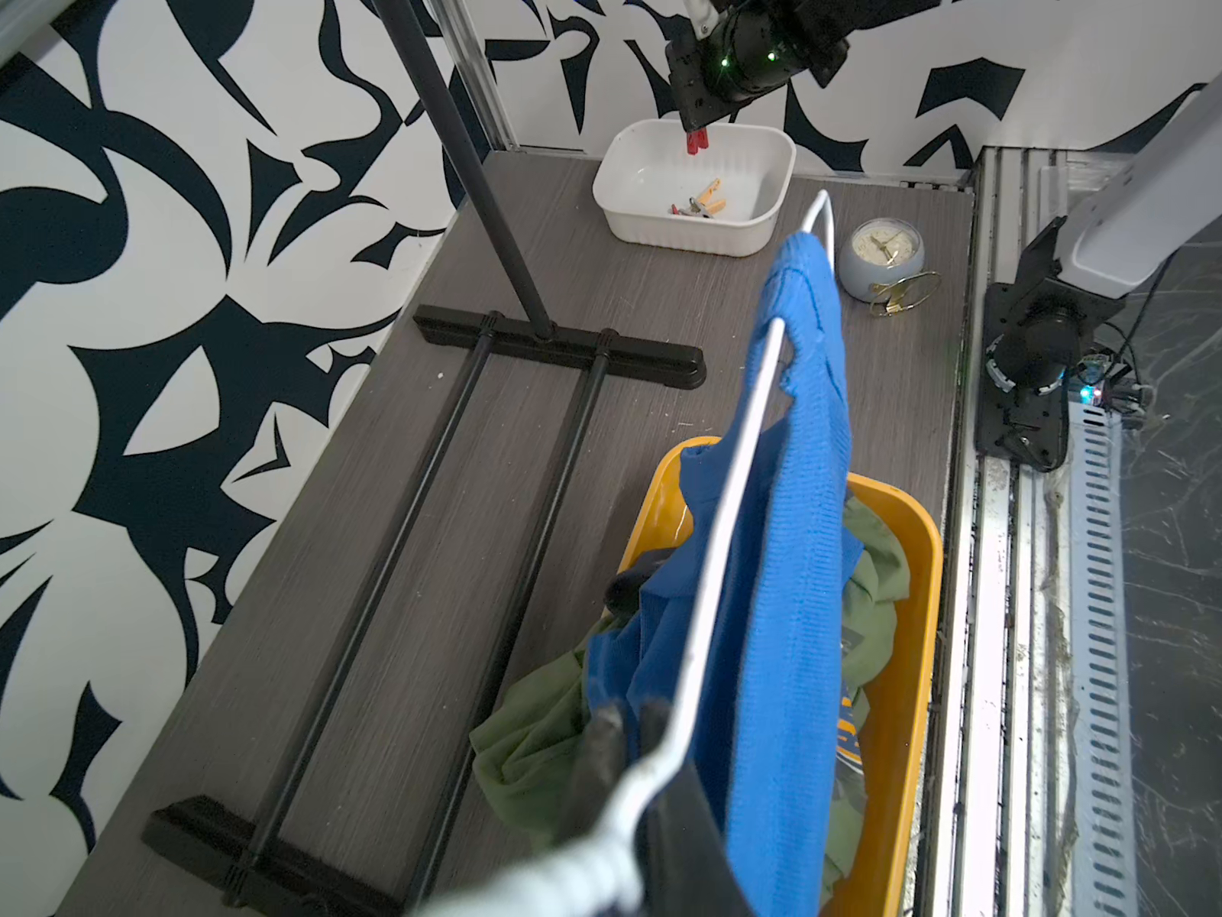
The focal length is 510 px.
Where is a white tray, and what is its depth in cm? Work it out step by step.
Pixel: (647, 176)
Edge pixels: (598, 171), (784, 196)
Size in the image = √((784 - 598)² + (196 - 171)²) = 188 px
True size ≈ 24.7 cm
Distance = focal length · true size / size in the image = 510 · 24.7 / 188 = 67.0 cm
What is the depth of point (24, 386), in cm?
40.7
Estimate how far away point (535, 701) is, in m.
0.398
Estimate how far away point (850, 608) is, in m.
0.388
